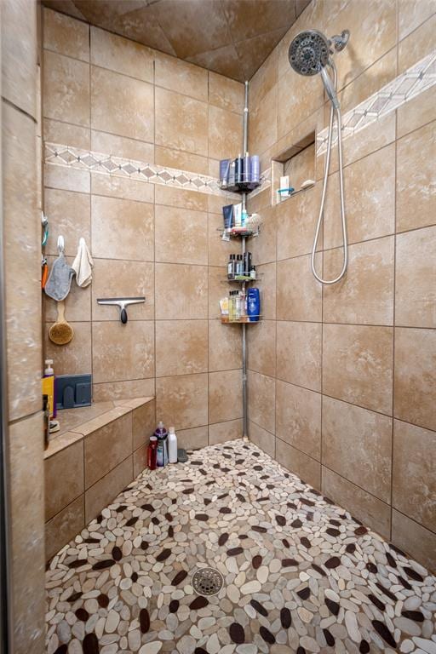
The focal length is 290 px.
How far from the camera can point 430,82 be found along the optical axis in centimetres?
105

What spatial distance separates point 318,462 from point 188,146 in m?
2.17

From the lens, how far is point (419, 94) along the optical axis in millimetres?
1083

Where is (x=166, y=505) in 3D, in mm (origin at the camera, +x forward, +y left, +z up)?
(1488, 267, -925)

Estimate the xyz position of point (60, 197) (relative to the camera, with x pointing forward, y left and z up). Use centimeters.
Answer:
(166, 91, 75)

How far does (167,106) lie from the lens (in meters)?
1.91

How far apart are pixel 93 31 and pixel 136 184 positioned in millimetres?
866

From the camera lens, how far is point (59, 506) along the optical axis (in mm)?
1230

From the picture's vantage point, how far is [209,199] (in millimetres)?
2062

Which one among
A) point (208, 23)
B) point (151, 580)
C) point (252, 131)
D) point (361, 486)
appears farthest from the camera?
point (252, 131)

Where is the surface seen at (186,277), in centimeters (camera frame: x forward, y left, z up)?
(200, 22, 35)

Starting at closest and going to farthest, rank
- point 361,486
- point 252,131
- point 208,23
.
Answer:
point 361,486 → point 208,23 → point 252,131

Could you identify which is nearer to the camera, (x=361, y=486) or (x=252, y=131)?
(x=361, y=486)

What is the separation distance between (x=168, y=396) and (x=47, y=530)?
37.2 inches

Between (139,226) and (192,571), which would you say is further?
(139,226)

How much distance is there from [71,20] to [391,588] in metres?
3.13

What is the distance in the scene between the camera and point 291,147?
175 cm

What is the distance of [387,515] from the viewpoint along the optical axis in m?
1.24

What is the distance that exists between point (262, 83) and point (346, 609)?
2.81 metres

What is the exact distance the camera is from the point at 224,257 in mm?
2131

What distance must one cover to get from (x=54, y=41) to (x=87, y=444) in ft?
7.24

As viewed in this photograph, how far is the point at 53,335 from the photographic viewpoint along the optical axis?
1656mm

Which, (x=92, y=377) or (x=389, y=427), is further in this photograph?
(x=92, y=377)
